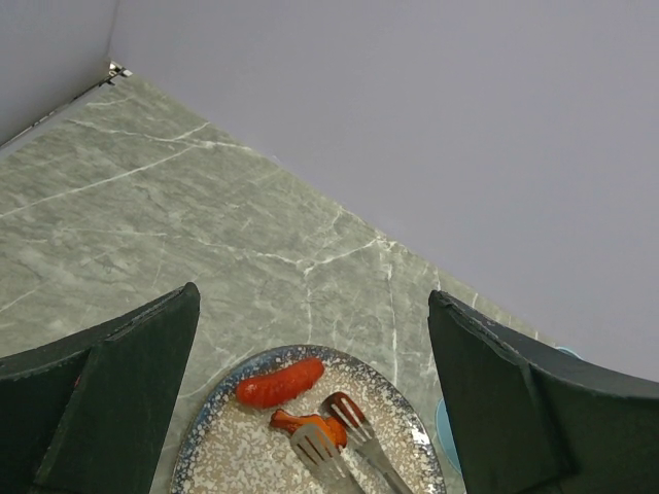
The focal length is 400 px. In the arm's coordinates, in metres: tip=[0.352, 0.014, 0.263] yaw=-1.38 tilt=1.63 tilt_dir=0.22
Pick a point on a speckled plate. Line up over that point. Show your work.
Speckled plate: at (232, 453)
Going straight down, the gripper lands at: (148, 460)
Gap right in the image ≈ 0.063 m
Gap up in the image ≈ 0.014 m
Image right, in the arm's axes = (cos(yaw), sin(yaw)) = (cos(-1.38), sin(-1.38)) = (0.190, -0.982)
Image up, in the arm's axes = (-sin(yaw), cos(yaw)) = (0.982, 0.190)
Move = gap right × image right + gap up × image up = 0.063 × (0.190, -0.982) + 0.014 × (0.982, 0.190) = (0.026, -0.059) m
Target = tip + move = (0.352, 0.014) + (0.026, -0.059) = (0.378, -0.045) m
Distance to move = √(0.026² + (-0.059)²) = 0.064 m
Lined up before the move (within 0.02 m)? 0.064 ≥ 0.02, so no
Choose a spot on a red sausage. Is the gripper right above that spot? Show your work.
Red sausage: at (271, 390)
Going straight down, the gripper lands at: (148, 460)
Gap right in the image ≈ 0.079 m
Gap up in the image ≈ 0.062 m
Image right, in the arm's axes = (cos(yaw), sin(yaw)) = (cos(-1.38), sin(-1.38)) = (0.190, -0.982)
Image up, in the arm's axes = (-sin(yaw), cos(yaw)) = (0.982, 0.190)
Move = gap right × image right + gap up × image up = 0.079 × (0.190, -0.982) + 0.062 × (0.982, 0.190) = (0.076, -0.066) m
Target = tip + move = (0.352, 0.014) + (0.076, -0.066) = (0.428, -0.052) m
Distance to move = √(0.076² + (-0.066)²) = 0.101 m
Lined up (within 0.02 m)? 0.101 ≥ 0.02, so no
